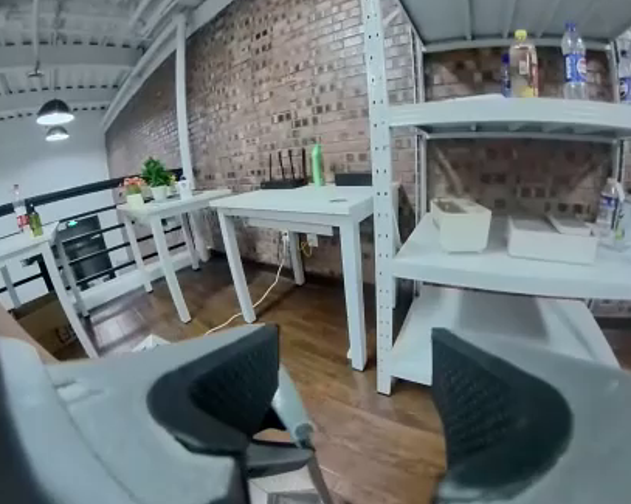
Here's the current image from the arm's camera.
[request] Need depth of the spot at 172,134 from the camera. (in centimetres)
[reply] About 225.9 centimetres from the camera.
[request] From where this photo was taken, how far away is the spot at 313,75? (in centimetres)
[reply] I'd estimate 114.4 centimetres.
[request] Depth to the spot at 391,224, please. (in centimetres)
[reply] It's 60.6 centimetres away.
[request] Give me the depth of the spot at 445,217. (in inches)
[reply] About 22.0 inches.
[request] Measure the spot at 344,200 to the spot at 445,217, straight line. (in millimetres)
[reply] roughly 358 millimetres
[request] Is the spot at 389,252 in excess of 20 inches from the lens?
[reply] Yes
